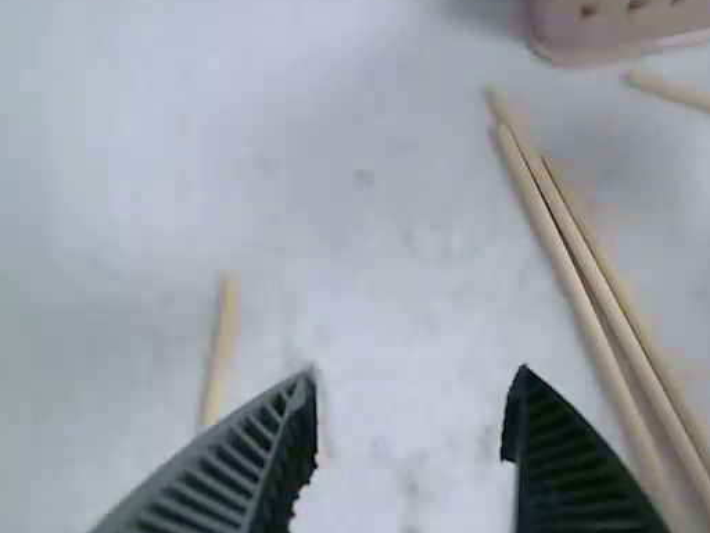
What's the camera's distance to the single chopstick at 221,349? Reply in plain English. The z-distance from the camera to the single chopstick at 221,349 is 0.229 m.
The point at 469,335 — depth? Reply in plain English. The z-distance from the camera to the point at 469,335 is 0.224 m.
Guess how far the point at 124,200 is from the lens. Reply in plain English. In this image, the depth of the point at 124,200 is roughly 0.237 m.
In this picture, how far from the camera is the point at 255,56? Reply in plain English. In camera coordinates, the point at 255,56 has a depth of 0.238 m.
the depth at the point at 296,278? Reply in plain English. The point at 296,278 lies at roughly 0.229 m from the camera.
